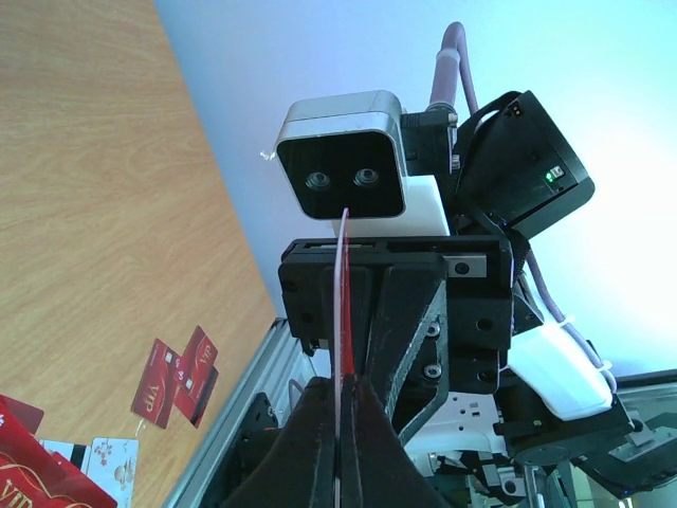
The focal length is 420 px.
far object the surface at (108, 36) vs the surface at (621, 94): The surface at (621, 94).
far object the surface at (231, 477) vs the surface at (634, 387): The surface at (634, 387).
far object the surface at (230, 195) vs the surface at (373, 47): The surface at (230, 195).
